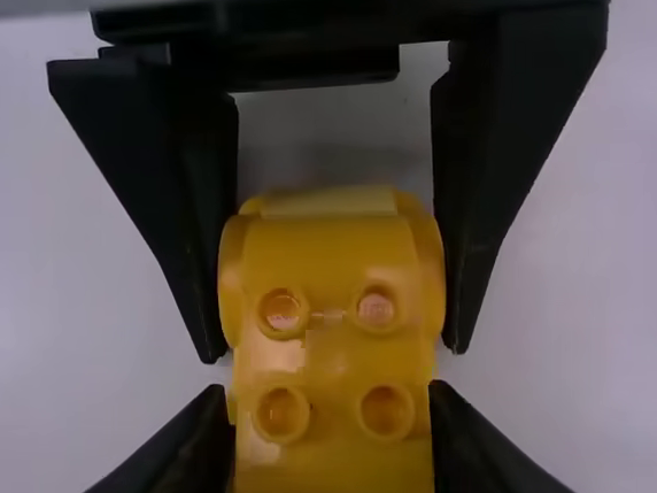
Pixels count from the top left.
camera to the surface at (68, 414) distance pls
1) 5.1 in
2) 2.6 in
1)
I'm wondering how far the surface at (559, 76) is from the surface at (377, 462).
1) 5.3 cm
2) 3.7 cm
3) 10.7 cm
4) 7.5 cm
4)
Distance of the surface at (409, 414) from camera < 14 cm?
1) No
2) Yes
2)
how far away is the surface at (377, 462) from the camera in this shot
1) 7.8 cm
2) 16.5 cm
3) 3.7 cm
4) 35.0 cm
1)
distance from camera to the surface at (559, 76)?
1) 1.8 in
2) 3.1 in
2)
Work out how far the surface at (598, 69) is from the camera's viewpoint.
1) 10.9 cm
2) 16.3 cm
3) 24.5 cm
2)
